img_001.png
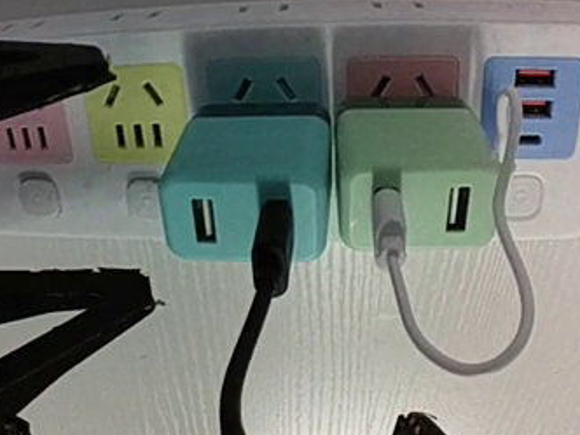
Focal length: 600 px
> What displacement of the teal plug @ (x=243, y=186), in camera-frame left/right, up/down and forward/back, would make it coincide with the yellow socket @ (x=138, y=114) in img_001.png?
left 0.031 m, up 0.020 m, forward 0.051 m
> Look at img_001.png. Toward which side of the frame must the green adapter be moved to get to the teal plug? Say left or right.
left
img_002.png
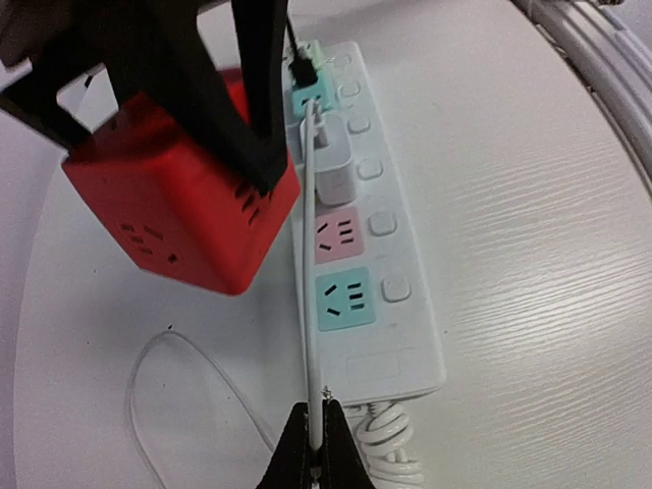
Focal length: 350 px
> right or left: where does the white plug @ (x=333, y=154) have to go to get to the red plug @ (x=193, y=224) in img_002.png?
left
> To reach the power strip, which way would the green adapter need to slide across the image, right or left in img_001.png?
left
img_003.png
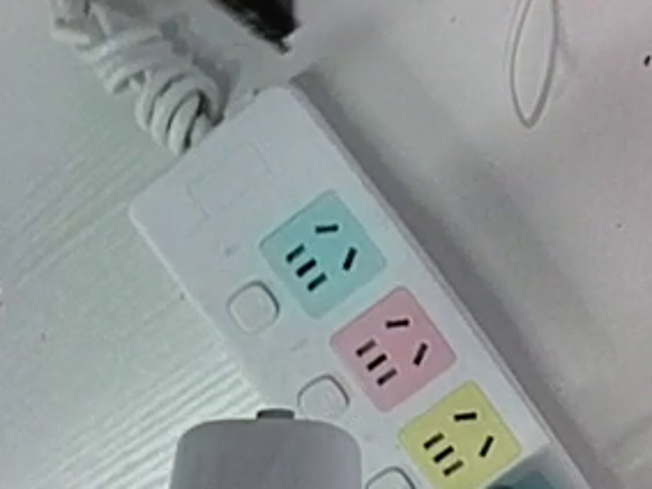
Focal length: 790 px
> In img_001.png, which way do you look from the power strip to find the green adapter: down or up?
down
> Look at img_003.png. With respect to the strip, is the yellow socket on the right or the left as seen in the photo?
right
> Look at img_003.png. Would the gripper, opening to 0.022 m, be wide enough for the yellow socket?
nope
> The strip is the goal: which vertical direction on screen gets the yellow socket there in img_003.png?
up
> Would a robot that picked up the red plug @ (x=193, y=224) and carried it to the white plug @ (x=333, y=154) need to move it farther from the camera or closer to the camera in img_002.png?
farther
